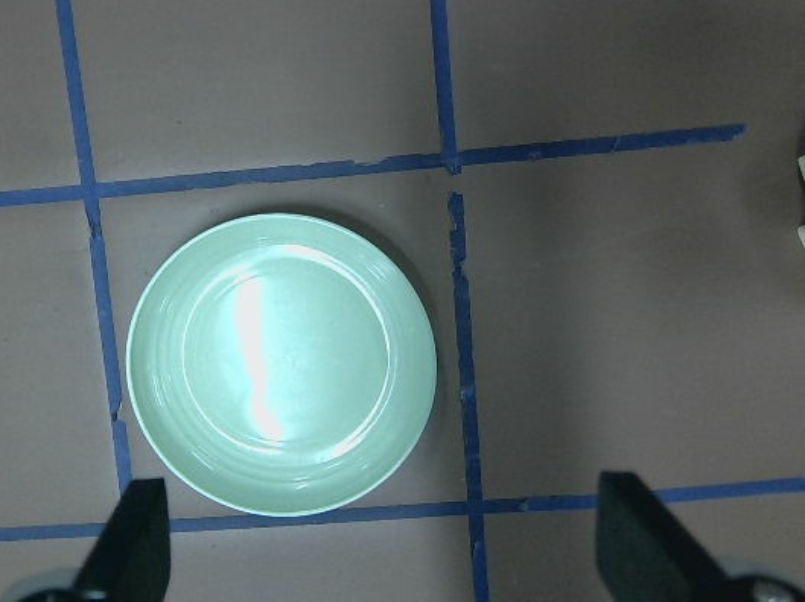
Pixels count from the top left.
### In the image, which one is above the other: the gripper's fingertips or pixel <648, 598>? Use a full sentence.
The gripper's fingertips appear above pixel <648, 598> in the image.

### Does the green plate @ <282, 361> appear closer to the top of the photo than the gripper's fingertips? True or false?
True.

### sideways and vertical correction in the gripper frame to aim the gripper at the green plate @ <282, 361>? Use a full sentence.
The sideways and vertical offset from the gripper's axis to the green plate @ <282, 361> is 1.6 inches to the left and 2.4 inches down.

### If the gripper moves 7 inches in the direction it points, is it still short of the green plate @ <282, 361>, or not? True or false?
True

